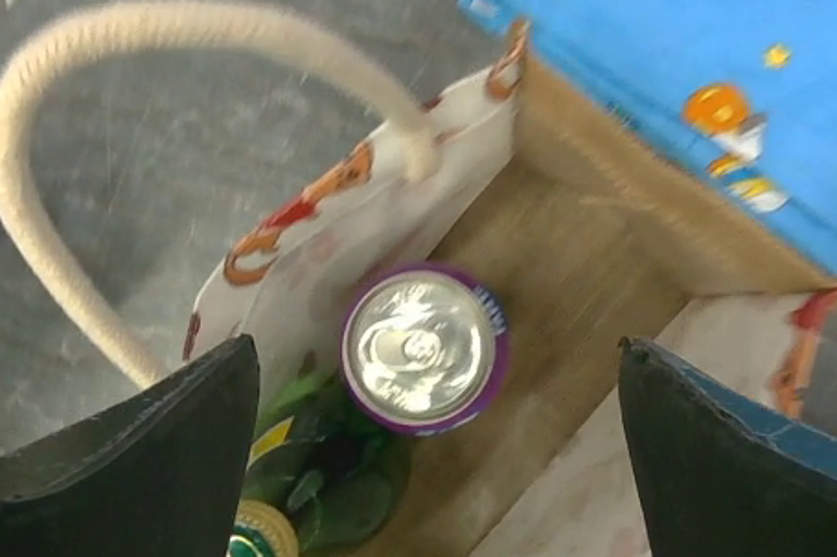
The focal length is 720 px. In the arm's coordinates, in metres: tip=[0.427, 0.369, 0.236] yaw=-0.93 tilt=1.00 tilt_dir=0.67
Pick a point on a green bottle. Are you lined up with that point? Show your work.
Green bottle: at (328, 471)
Going straight down, the gripper lands at: (450, 359)
Offset right in the picture ≈ -0.042 m
Offset up in the picture ≈ -0.038 m
Picture right, in the arm's axes = (cos(yaw), sin(yaw)) = (cos(-0.93), sin(-0.93)) = (0.598, -0.802)
Picture up, in the arm's axes = (-sin(yaw), cos(yaw)) = (0.802, 0.598)
Move = offset right × picture right + offset up × picture up = -0.042 × (0.598, -0.802) + (-0.038) × (0.802, 0.598) = (-0.056, 0.011) m
Goal = tip + move = (0.427, 0.369) + (-0.056, 0.011) = (0.371, 0.380) m
Length of the move = √((-0.056)² + 0.011²) = 0.057 m
Lined up (within 0.02 m)? 0.057 ≥ 0.02, so no
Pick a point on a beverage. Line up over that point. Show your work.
Beverage: at (422, 350)
Going straight down, the gripper lands at: (450, 359)
Offset right in the picture ≈ -0.010 m
Offset up in the picture ≈ 0.004 m
Picture right, in the arm's axes = (cos(yaw), sin(yaw)) = (cos(-0.93), sin(-0.93)) = (0.598, -0.802)
Picture up, in the arm's axes = (-sin(yaw), cos(yaw)) = (0.802, 0.598)
Move = offset right × picture right + offset up × picture up = -0.010 × (0.598, -0.802) + 0.004 × (0.802, 0.598) = (-0.003, 0.010) m
Goal = tip + move = (0.427, 0.369) + (-0.003, 0.010) = (0.424, 0.379) m
Length of the move = √((-0.003)² + 0.010²) = 0.010 m
Lined up already (within 0.02 m)? 0.010 < 0.02, so yes
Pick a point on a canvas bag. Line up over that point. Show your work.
Canvas bag: at (595, 239)
Going straight down, the gripper lands at: (450, 359)
Offset right in the picture ≈ 0.070 m
Offset up in the picture ≈ 0.061 m
Picture right, in the arm's axes = (cos(yaw), sin(yaw)) = (cos(-0.93), sin(-0.93)) = (0.598, -0.802)
Picture up, in the arm's axes = (-sin(yaw), cos(yaw)) = (0.802, 0.598)
Move = offset right × picture right + offset up × picture up = 0.070 × (0.598, -0.802) + 0.061 × (0.802, 0.598) = (0.091, -0.020) m
Goal = tip + move = (0.427, 0.369) + (0.091, -0.020) = (0.518, 0.349) m
Length of the move = √(0.091² + (-0.020)²) = 0.093 m
Lined up already (within 0.02 m)? 0.093 ≥ 0.02, so no
